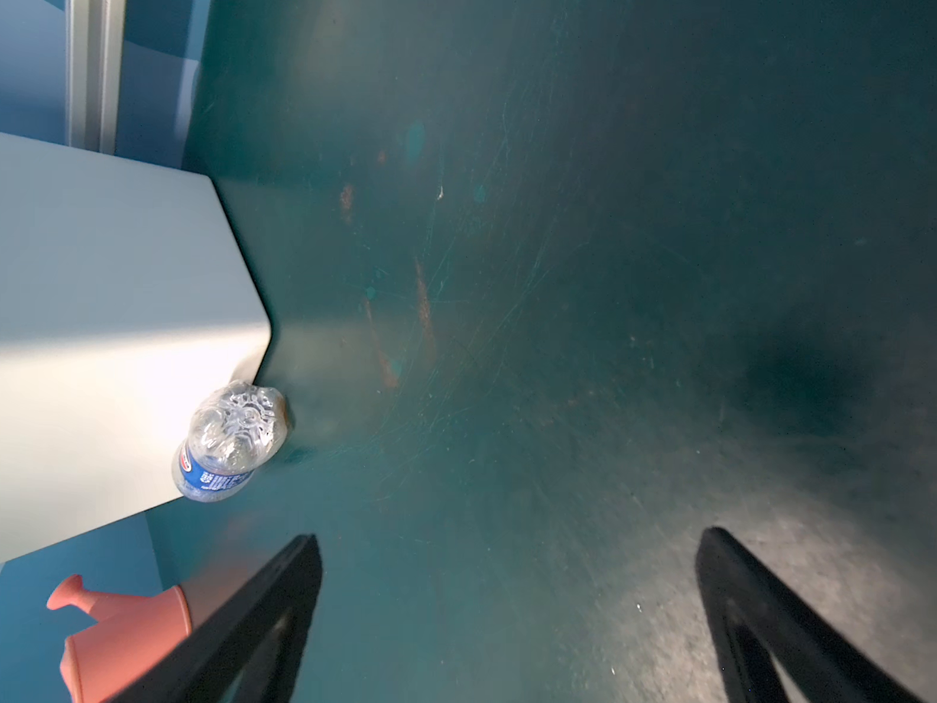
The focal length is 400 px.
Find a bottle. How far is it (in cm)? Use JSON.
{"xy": [239, 424], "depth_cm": 28.5}
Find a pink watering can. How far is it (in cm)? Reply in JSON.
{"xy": [140, 629], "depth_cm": 54.0}
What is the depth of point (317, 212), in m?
0.27
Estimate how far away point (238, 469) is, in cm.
29.0
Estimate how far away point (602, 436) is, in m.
0.15
